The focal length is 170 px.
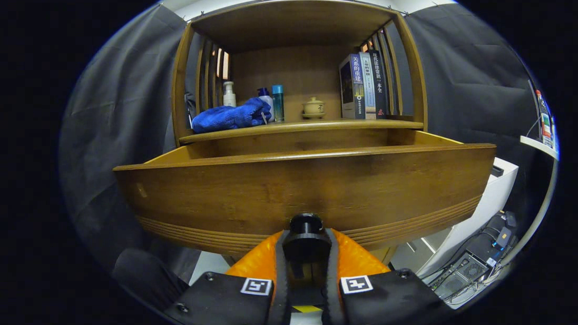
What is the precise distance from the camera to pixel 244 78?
2.086ft

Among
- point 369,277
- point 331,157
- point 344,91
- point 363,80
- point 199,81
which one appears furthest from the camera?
point 344,91

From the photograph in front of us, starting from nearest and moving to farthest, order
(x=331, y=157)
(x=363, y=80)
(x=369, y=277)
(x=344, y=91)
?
(x=369, y=277) → (x=331, y=157) → (x=363, y=80) → (x=344, y=91)

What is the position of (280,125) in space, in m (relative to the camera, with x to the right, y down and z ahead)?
(-0.019, -0.087, 0.345)

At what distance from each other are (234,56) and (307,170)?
2.510 feet

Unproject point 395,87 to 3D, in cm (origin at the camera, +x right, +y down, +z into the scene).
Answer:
(29.4, -25.0, 37.4)

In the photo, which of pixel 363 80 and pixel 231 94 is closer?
pixel 363 80

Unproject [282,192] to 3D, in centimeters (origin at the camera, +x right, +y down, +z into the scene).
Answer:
(-0.6, 2.9, 14.4)

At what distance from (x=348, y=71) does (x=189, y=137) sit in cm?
52.5

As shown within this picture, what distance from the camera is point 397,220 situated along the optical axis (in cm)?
14.7

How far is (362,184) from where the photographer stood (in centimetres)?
13.6

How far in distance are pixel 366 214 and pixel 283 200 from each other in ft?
0.265

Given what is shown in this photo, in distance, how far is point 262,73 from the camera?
2.056 ft

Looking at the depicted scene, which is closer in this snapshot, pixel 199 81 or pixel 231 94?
pixel 199 81

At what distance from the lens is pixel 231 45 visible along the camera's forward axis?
0.502 m

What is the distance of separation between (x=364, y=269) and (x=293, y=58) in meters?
0.776

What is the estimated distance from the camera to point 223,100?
22.33 inches

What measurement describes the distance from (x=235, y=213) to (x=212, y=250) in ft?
0.272

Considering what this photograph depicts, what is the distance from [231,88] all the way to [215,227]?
22.71 inches

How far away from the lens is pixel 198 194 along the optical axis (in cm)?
15.1

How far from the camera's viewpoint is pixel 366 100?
0.457 meters

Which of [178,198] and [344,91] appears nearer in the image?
[178,198]

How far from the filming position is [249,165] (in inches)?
5.50
